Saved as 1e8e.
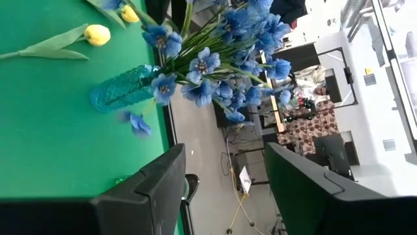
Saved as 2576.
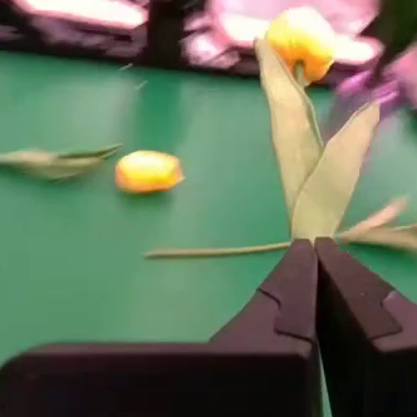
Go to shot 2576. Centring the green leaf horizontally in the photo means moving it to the left.
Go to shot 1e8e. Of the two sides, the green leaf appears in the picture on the left.
